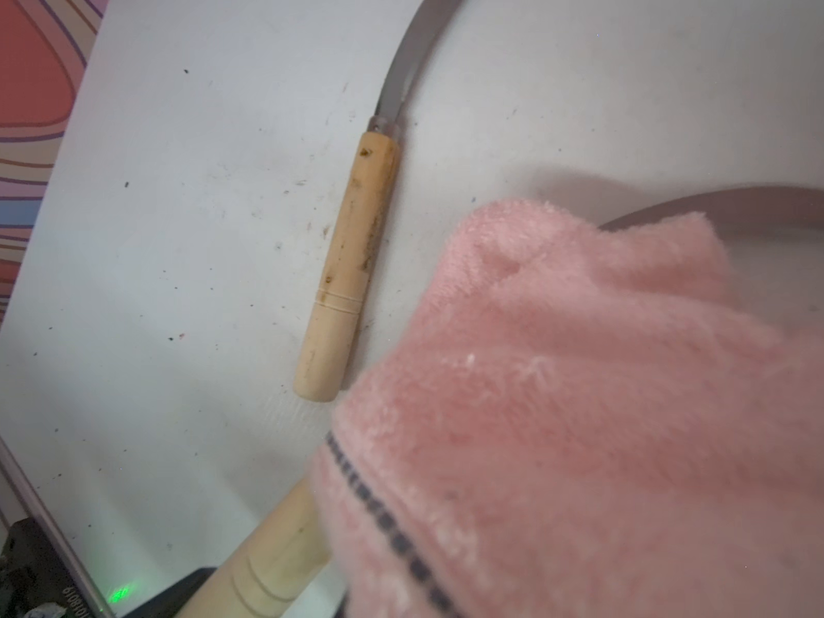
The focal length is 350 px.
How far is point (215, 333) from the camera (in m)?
0.231
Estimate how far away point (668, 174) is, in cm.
14.2
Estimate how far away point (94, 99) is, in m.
0.303
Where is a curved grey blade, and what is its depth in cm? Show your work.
Pixel: (773, 206)
Opposite edges: (767, 238), (771, 186)
Size in the image = √((771 - 767)² + (238 - 186)²) = 52 px
True size ≈ 1.8 cm
Depth = focal length · true size / size in the image = 350 · 1.8 / 52 = 12.1 cm
